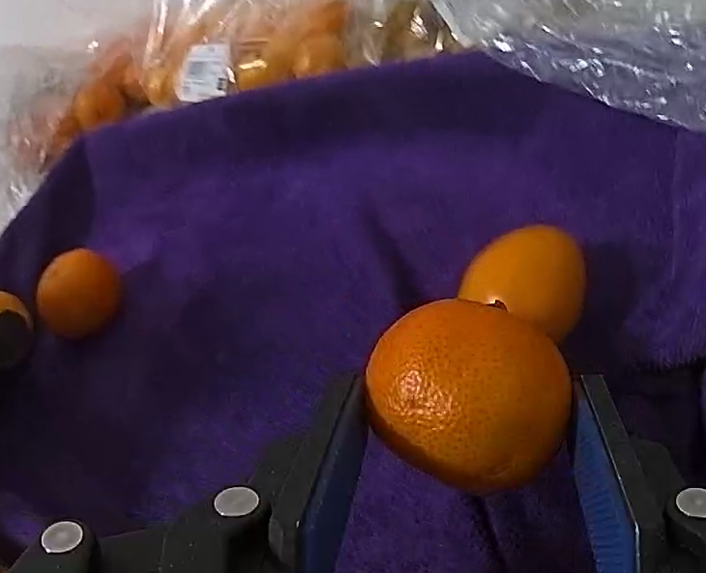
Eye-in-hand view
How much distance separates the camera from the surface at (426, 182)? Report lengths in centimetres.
Approximately 22.7 centimetres.
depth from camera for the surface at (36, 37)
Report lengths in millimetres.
Approximately 520 millimetres.
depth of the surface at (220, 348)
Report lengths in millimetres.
Approximately 214 millimetres.
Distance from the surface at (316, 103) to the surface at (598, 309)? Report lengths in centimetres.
Approximately 15.4 centimetres.
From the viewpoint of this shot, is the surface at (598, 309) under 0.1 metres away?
No.
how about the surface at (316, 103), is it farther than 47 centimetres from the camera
No.
